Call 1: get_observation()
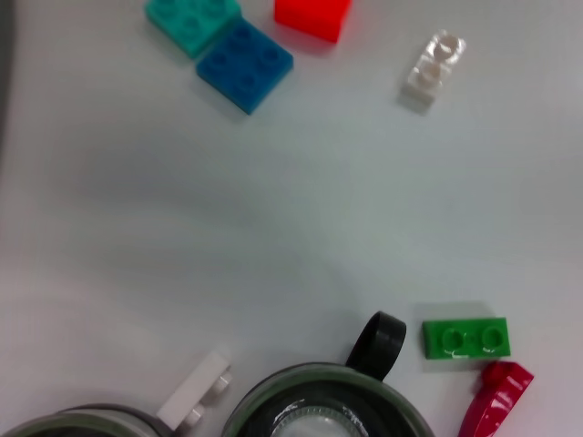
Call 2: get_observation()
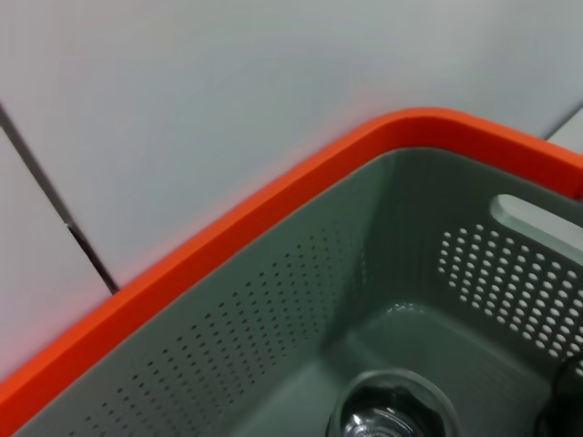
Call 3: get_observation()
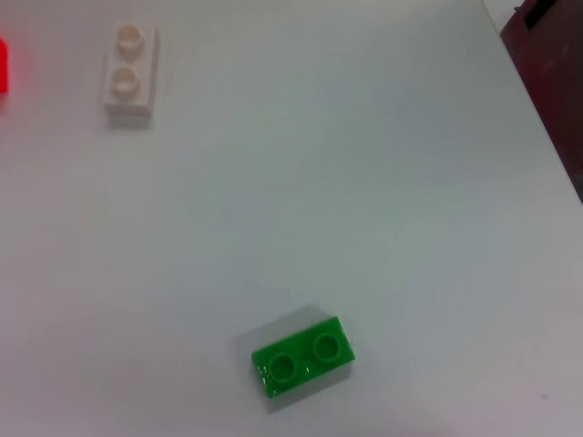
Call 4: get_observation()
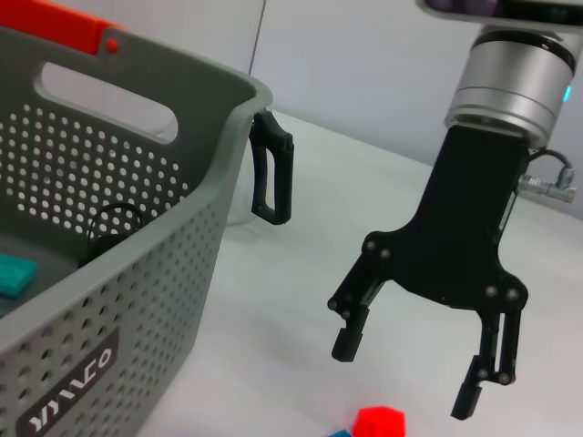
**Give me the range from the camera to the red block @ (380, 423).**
Around 14.4 in

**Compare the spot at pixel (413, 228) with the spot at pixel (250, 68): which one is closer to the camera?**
The spot at pixel (413, 228)

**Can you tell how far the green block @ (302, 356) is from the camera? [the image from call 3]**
Around 7.2 in

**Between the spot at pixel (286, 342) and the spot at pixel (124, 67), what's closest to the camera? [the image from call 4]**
The spot at pixel (124, 67)

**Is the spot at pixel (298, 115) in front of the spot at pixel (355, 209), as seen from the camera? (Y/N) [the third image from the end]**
Y

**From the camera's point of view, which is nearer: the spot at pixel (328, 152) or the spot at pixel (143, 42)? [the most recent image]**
The spot at pixel (143, 42)

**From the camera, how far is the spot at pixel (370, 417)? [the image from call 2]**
Around 14.3 in

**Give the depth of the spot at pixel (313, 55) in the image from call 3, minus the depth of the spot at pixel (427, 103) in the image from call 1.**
-1.6 in

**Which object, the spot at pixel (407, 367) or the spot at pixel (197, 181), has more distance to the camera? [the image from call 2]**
The spot at pixel (407, 367)

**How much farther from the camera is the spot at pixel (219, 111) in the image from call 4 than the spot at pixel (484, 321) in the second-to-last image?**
6.0 in

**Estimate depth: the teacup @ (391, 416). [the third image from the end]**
Around 14.1 in

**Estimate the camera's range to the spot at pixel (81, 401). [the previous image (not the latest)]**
Around 7.3 in

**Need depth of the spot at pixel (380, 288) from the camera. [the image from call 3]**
Around 7.8 in

